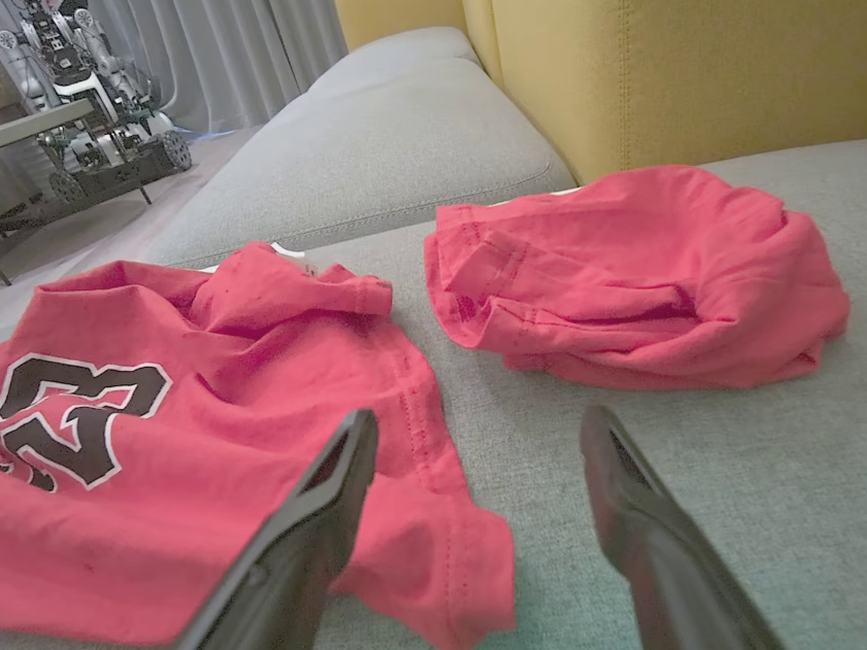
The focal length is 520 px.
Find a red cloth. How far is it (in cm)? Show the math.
Pixel: (645, 282)
Endpoints: (426, 284), (835, 272)
Size in pixels = √((835 - 426)² + (284 - 272)²) = 409 px
Physical size ≈ 16.5 cm
Depth = focal length × physical size / size in pixels = 520 × 16.5 / 409 = 21.0 cm
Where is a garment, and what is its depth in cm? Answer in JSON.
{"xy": [44, 501], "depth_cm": 18.0}
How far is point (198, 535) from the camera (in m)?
0.17
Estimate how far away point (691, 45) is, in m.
0.43
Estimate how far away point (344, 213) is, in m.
0.58
